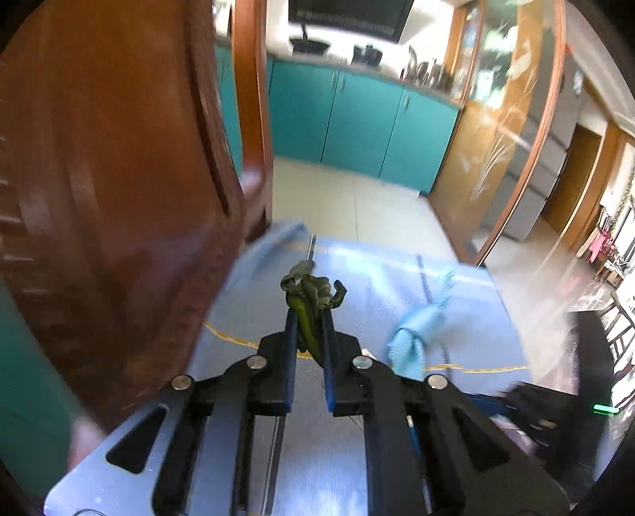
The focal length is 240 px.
Operator: Work out how much farther pixel column 273, row 115 lies from the camera than pixel column 145, row 122 does.
A: 327cm
B: 133cm
C: 209cm
Robot: B
Operator: Depth estimate for pixel column 370, row 361, please.
A: 4cm
B: 8cm
Robot: B
Operator: Tell me how far into the scene pixel column 154, row 166 sits, measured from the camera.
A: 10cm
B: 14cm
Robot: A
Operator: How far does pixel column 178, row 126 lie from the point of view of this shot?
A: 11cm
B: 39cm
C: 21cm
Robot: A
